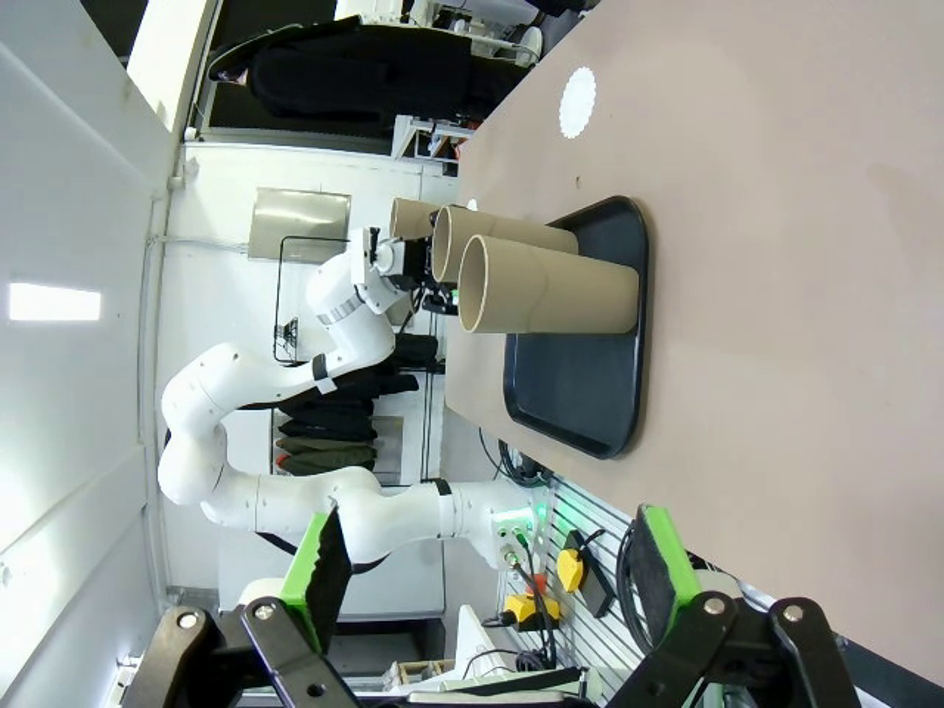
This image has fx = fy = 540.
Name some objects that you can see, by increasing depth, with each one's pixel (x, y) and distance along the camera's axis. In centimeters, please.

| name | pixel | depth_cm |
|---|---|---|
| brown cardboard tube | [505, 286] | 42.7 |
| brown cardboard tube | [455, 226] | 57.3 |
| black tray | [583, 393] | 58.7 |
| white round sticker | [577, 101] | 60.9 |
| metal wall panel | [605, 645] | 74.4 |
| yellow connector | [570, 567] | 81.9 |
| brown cardboard tube | [410, 219] | 97.9 |
| hanging dark jacket | [292, 428] | 381.3 |
| hanging dark jacket | [288, 444] | 382.5 |
| hanging dark jacket | [332, 459] | 383.9 |
| hanging dark jacket | [410, 350] | 412.9 |

